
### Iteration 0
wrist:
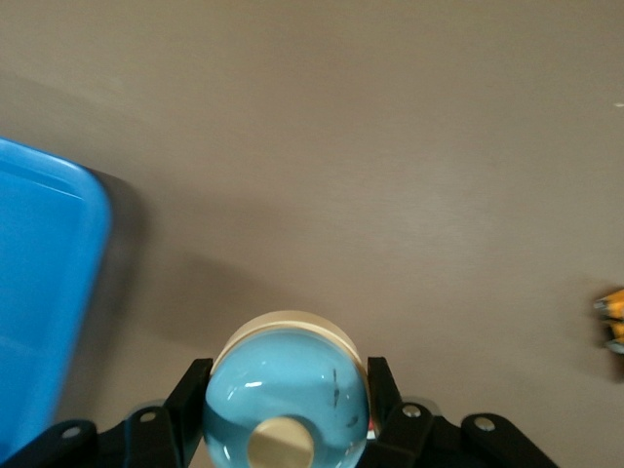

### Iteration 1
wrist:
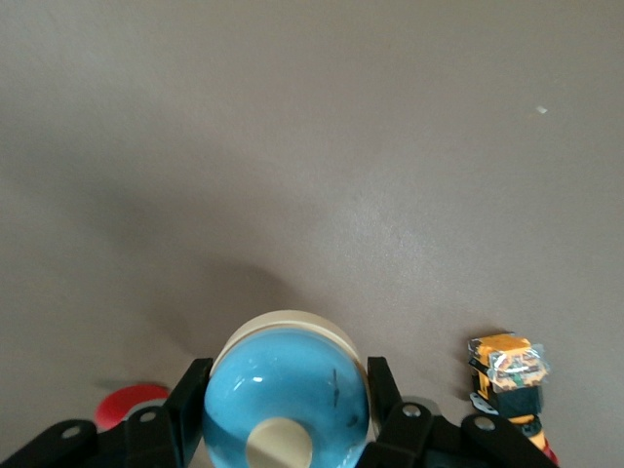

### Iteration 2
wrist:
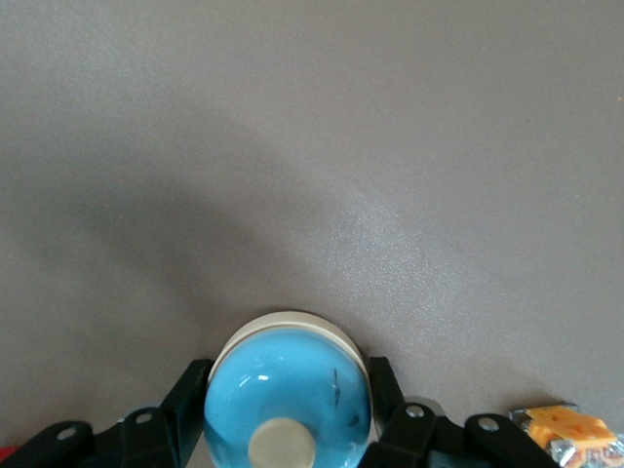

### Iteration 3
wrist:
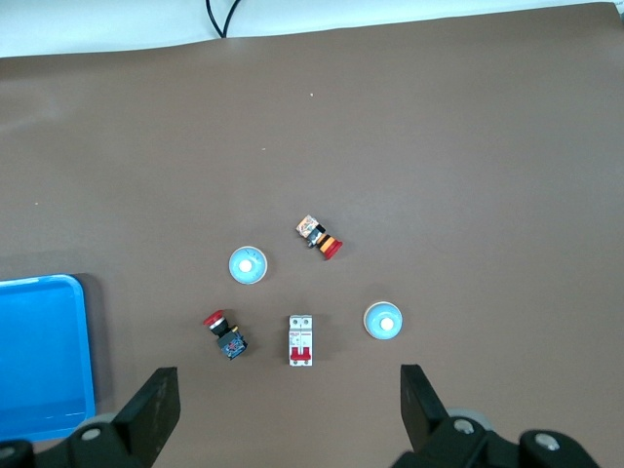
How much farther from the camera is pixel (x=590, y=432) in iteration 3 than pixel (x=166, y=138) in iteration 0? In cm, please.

37.5 cm

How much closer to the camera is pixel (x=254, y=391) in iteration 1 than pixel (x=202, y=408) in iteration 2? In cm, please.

2.6 cm

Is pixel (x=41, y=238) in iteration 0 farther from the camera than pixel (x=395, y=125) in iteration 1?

yes

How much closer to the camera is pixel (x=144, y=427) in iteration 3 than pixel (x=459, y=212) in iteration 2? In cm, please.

4.0 cm

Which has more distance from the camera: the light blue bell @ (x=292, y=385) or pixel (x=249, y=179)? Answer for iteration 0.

pixel (x=249, y=179)

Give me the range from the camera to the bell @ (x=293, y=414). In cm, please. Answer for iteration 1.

11.5 cm

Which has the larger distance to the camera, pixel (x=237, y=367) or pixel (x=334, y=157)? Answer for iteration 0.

pixel (x=334, y=157)

